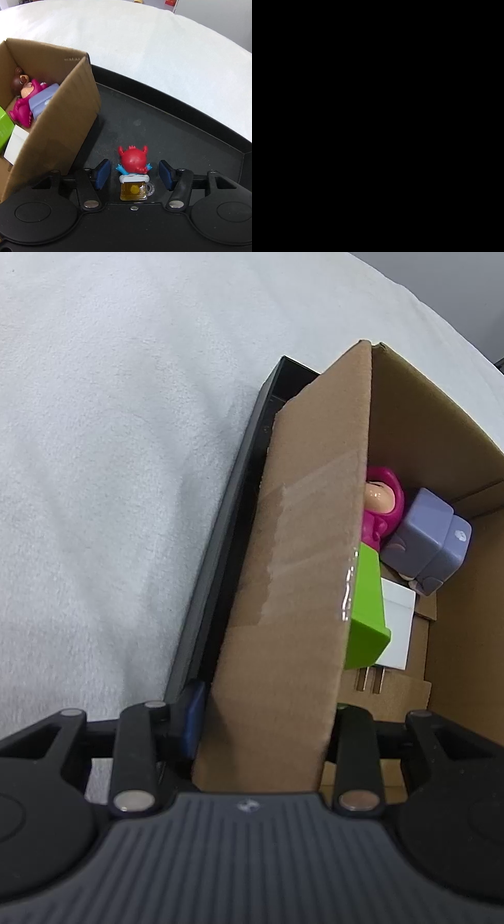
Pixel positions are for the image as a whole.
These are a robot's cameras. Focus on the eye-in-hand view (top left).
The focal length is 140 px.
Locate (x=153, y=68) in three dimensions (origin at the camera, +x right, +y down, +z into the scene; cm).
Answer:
(4.6, -9.9, 23.4)

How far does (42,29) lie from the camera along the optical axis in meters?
0.280

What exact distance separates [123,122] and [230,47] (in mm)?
404

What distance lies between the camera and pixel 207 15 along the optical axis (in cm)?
83.9

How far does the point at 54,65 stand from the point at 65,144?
81mm

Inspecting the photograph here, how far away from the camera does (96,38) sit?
0.859 feet

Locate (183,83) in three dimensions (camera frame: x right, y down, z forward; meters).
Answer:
(0.096, -0.072, 0.224)

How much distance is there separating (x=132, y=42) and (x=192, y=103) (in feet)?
0.568

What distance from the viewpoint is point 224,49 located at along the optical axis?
0.287 m

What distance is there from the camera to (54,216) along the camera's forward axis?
0.147 ft

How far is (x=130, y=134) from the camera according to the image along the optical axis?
7.18 inches

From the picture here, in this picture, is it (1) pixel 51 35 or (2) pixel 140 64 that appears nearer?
(2) pixel 140 64

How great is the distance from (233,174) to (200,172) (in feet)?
0.209

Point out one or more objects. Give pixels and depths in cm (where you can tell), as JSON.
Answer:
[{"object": "shallow black tray", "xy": [188, 124], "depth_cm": 18.9}, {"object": "lilac block", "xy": [42, 101], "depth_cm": 13.1}, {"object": "small clear amber mug", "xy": [133, 191]}, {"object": "pink doll", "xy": [23, 108], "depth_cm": 14.9}, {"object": "open cardboard box", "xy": [56, 124], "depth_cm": 9.5}, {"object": "white box", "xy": [16, 145], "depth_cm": 13.3}]

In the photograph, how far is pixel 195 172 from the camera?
16.6 cm

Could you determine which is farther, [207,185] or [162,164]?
[162,164]

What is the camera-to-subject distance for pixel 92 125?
18.5 centimetres
